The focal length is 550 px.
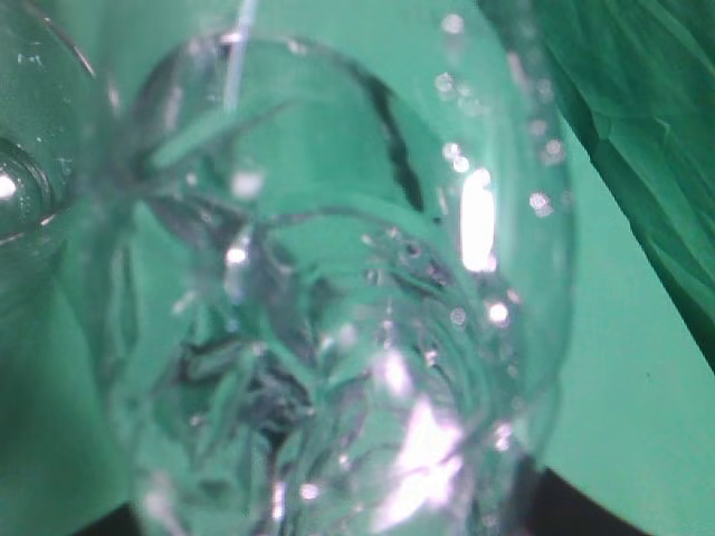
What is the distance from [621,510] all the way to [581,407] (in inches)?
2.30

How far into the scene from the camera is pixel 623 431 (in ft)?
1.09

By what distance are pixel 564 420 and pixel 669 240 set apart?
18.6 cm

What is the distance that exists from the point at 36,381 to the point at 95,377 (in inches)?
0.77

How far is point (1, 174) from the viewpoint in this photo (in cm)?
20.7

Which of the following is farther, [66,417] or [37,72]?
[37,72]

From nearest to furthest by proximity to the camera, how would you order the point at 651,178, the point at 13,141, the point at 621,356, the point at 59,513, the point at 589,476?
the point at 59,513 < the point at 13,141 < the point at 589,476 < the point at 621,356 < the point at 651,178

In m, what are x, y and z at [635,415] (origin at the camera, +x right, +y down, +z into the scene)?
(0.170, 0.104, 0.342)

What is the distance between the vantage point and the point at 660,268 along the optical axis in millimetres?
417

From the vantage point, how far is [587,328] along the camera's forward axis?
35.2 centimetres

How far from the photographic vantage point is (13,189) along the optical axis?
20.9 cm

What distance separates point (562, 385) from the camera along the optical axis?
32.5cm

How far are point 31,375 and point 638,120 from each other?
40.7 centimetres

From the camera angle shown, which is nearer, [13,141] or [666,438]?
[13,141]

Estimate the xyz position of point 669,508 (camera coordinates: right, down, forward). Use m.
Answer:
(0.184, 0.154, 0.327)

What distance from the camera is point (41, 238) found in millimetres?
213

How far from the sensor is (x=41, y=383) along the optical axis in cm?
19.9

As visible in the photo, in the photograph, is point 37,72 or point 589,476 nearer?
point 37,72

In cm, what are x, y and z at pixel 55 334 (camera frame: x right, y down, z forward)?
(-11.4, 3.2, 20.7)

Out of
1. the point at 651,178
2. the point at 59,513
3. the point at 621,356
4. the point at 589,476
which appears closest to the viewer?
the point at 59,513

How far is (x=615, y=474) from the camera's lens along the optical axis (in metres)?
0.32
